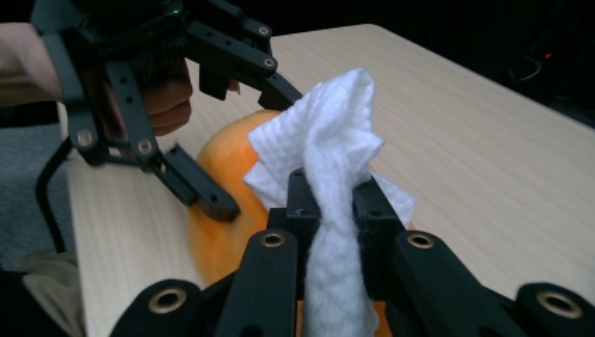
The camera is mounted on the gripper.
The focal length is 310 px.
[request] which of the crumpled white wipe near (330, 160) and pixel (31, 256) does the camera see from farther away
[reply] pixel (31, 256)
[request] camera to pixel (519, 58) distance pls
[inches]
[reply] approx. 58.1 in
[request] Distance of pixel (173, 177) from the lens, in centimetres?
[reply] approx. 13.2 cm
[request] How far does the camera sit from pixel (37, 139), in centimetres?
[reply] approx. 129.0 cm
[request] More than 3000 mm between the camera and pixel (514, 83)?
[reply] no
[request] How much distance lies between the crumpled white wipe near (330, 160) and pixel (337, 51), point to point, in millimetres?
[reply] approx. 511 mm
